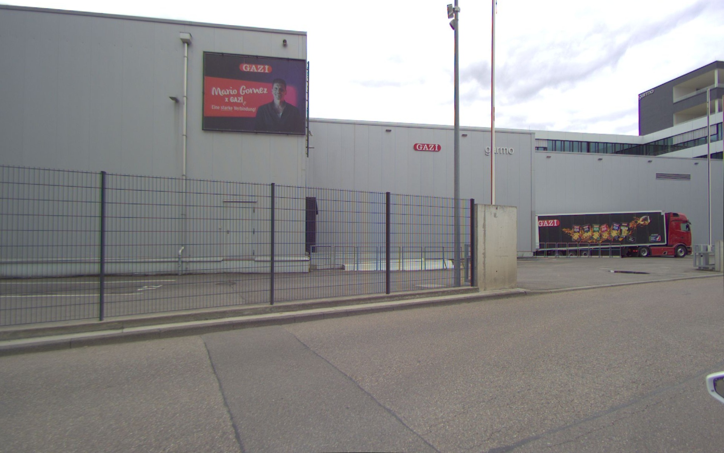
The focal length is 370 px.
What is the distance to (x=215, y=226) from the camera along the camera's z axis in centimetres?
1459

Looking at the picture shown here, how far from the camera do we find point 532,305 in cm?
749

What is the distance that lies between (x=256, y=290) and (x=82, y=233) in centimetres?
934

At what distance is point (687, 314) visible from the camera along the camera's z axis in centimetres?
700

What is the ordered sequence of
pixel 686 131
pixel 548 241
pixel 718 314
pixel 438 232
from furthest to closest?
pixel 686 131, pixel 548 241, pixel 438 232, pixel 718 314

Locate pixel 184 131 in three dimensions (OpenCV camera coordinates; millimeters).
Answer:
(-7053, -3664, 14505)

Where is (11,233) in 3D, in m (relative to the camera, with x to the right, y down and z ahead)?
(-12.77, 0.14, 13.44)

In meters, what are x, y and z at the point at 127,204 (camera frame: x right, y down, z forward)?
(-8.99, -0.90, 14.07)

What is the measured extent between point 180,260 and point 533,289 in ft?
40.3

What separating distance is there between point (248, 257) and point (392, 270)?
5747 millimetres

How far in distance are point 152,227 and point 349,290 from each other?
9.55m

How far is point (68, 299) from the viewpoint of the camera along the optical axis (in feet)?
26.3

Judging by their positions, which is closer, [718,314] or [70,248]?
[718,314]

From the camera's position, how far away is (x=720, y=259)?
676 inches

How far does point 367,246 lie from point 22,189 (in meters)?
18.8

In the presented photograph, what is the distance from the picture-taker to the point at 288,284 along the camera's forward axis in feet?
34.1

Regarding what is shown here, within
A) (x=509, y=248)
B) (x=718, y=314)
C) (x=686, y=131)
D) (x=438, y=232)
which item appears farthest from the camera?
(x=686, y=131)

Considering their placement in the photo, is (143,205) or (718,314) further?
(143,205)

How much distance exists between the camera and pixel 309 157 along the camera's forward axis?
87.2ft

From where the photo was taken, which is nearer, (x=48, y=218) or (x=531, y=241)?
(x=48, y=218)

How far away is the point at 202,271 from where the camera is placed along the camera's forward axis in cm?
1395

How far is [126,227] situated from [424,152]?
20.1 meters

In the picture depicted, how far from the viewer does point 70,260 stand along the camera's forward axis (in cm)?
1362
